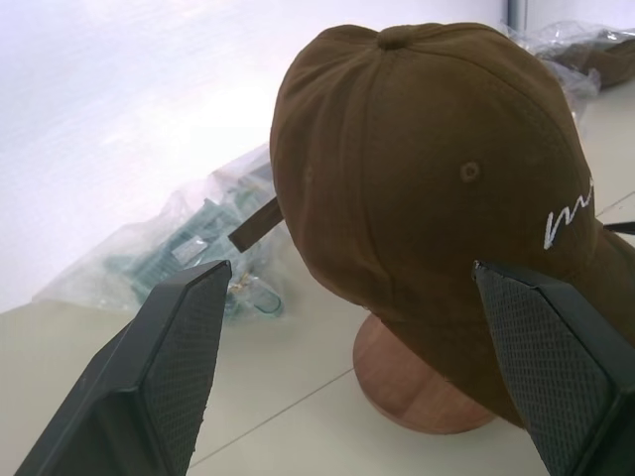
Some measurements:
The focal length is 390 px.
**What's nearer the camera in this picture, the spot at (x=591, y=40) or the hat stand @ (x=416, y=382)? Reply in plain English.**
The hat stand @ (x=416, y=382) is nearer.

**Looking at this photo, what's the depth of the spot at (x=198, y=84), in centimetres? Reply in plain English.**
I'd say 61.3 centimeters.

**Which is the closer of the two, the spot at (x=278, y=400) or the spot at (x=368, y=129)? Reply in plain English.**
the spot at (x=368, y=129)

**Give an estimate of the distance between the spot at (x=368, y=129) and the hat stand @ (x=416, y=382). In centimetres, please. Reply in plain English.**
Just about 24.4 centimeters.

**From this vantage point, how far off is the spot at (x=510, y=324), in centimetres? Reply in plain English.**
That's 8.7 centimeters.

